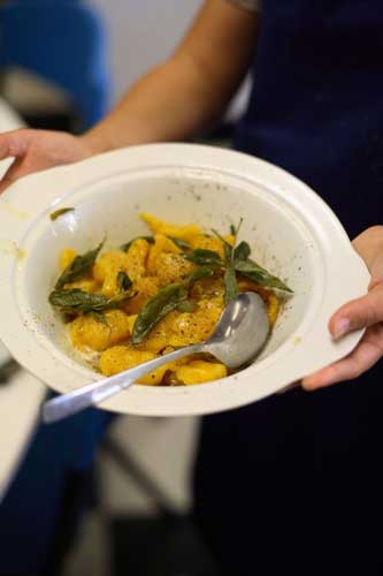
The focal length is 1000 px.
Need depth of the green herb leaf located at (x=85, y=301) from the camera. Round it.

0.81 m

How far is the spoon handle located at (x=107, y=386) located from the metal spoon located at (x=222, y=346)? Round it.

0.11 m

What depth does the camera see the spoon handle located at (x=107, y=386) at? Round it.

0.71 m

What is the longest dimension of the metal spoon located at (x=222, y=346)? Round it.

0.19 m

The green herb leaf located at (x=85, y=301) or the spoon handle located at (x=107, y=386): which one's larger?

The spoon handle

